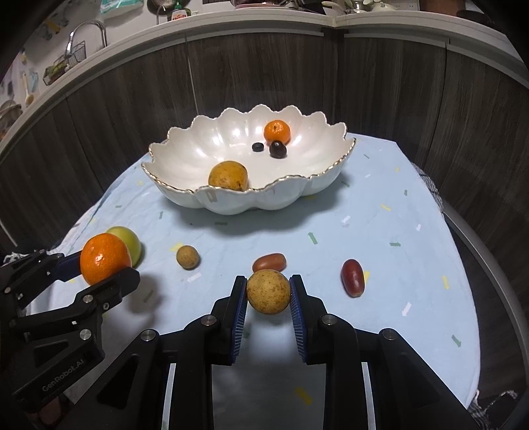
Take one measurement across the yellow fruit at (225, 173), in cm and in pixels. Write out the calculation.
Physical span ~ 4.6 cm
Edge pixels: (210, 171), (248, 178)
Span in pixels = sqrt((248 - 210)**2 + (178 - 171)**2) = 39 px
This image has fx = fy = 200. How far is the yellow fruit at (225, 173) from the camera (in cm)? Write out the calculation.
Distance from the camera = focal length * physical span / span in pixels = 200 * 4.6 / 39 = 23.6 cm
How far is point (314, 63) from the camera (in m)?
0.456
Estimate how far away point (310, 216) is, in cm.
22.5
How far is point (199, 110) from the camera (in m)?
0.483
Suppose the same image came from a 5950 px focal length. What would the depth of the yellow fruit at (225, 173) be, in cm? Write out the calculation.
Distance from the camera = focal length * physical span / span in pixels = 5950 * 4.6 / 39 = 701.8 cm
